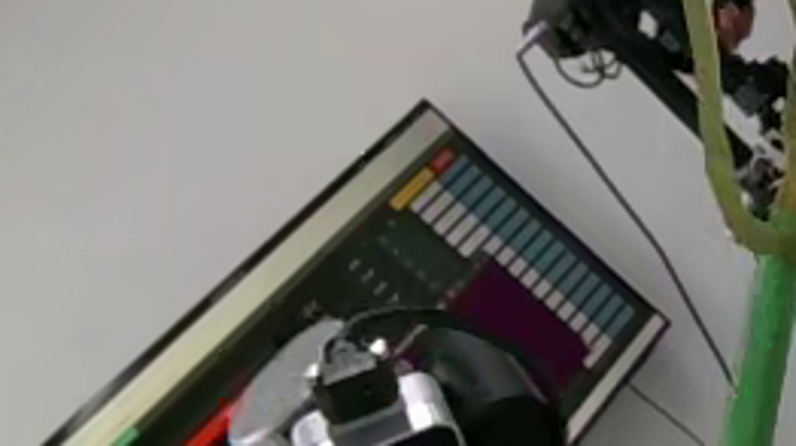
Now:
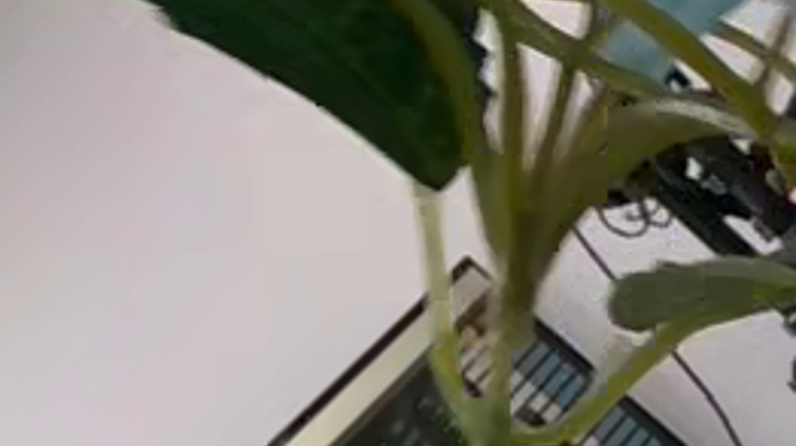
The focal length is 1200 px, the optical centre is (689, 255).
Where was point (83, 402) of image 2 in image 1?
[39, 230]
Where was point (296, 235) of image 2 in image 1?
[252, 70]
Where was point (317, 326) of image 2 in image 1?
[273, 162]
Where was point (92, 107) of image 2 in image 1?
out of view
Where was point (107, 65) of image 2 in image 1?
out of view
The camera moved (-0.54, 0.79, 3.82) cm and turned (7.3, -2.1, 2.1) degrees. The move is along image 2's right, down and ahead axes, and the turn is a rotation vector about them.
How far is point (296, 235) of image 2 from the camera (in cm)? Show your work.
Match in image 1: (252, 70)
Lens distortion: small
Corrected for the turn = (252, 70) rotated by (-7.3, 2.1, -2.1) degrees = (302, 241)
Shift in x = 302 - 296 = 6 px, too small to triangulate
Estimated depth ≈ 220.6 cm
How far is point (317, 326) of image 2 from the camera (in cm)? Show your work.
Match in image 1: (273, 162)
Lens distortion: small
Corrected for the turn = (273, 162) rotated by (-7.3, 2.1, -2.1) degrees = (322, 330)
Shift in x = 322 - 317 = 5 px, too small to triangulate
Estimated depth ≈ 218.8 cm
